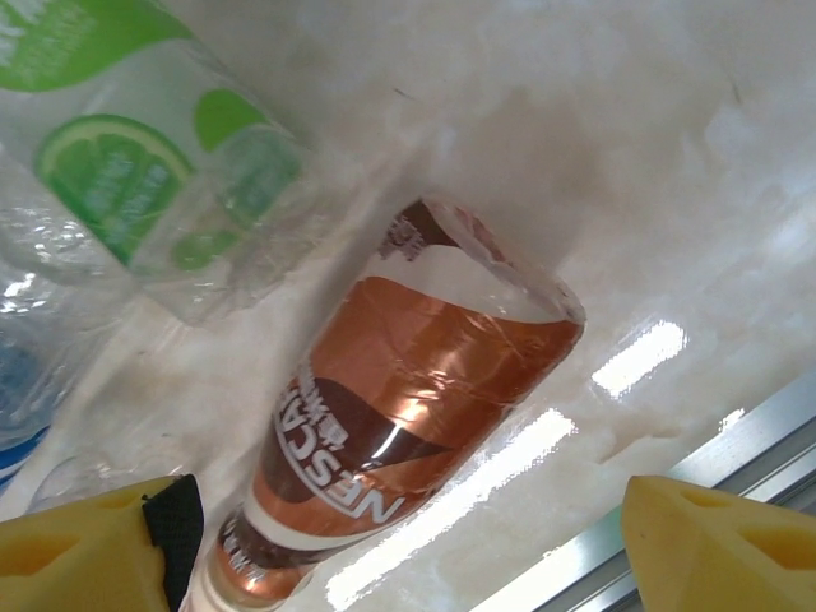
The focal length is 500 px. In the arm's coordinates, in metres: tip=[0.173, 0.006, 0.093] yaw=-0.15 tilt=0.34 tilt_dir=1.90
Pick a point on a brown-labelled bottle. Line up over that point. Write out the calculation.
Brown-labelled bottle: pixel (408, 434)
Spot straight below the gripper: (428, 444)
Gap right in the image ≈ -0.004 m
Gap up in the image ≈ 0.002 m
Image right, in the arm's axes = (cos(yaw), sin(yaw)) = (cos(-0.15), sin(-0.15)) = (0.989, -0.149)
Image up, in the arm's axes = (-sin(yaw), cos(yaw)) = (0.149, 0.989)
Move = gap right × image right + gap up × image up = -0.004 × (0.989, -0.149) + 0.002 × (0.149, 0.989) = (-0.004, 0.003) m
Target = tip + move = (0.173, 0.006) + (-0.004, 0.003) = (0.169, 0.009) m
Length of the move = √((-0.004)² + 0.003²) = 0.005 m
Lined up before the move (within 0.02 m)? 0.005 < 0.02, so yes
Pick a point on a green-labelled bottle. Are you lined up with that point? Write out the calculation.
Green-labelled bottle: pixel (140, 166)
Spot straight below the gripper: (428, 444)
Gap right in the image ≈ -0.071 m
Gap up in the image ≈ 0.066 m
Image right, in the arm's axes = (cos(yaw), sin(yaw)) = (cos(-0.15), sin(-0.15)) = (0.989, -0.149)
Image up, in the arm's axes = (-sin(yaw), cos(yaw)) = (0.149, 0.989)
Move = gap right × image right + gap up × image up = -0.071 × (0.989, -0.149) + 0.066 × (0.149, 0.989) = (-0.060, 0.076) m
Target = tip + move = (0.173, 0.006) + (-0.060, 0.076) = (0.113, 0.082) m
Length of the move = √((-0.060)² + 0.076²) = 0.097 m
Lined up (within 0.02 m)? 0.097 ≥ 0.02, so no
